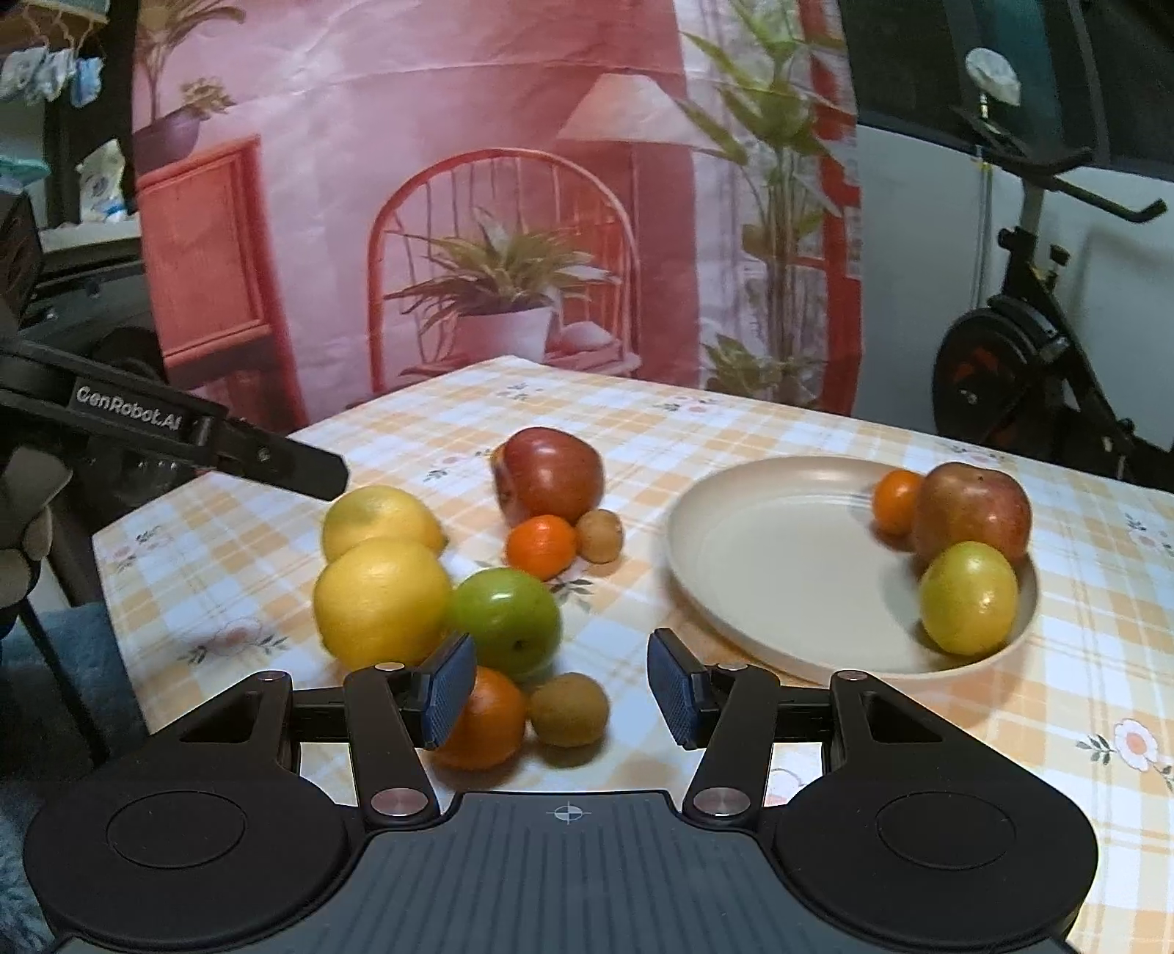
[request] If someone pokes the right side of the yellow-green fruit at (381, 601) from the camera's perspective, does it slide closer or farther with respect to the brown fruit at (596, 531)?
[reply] Farther.
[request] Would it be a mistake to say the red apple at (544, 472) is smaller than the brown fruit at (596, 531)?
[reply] Yes.
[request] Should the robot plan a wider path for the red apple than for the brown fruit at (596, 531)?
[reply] Yes.
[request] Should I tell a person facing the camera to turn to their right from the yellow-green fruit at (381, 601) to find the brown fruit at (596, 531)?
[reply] No.
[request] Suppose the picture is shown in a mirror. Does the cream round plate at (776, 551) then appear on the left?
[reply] Yes.
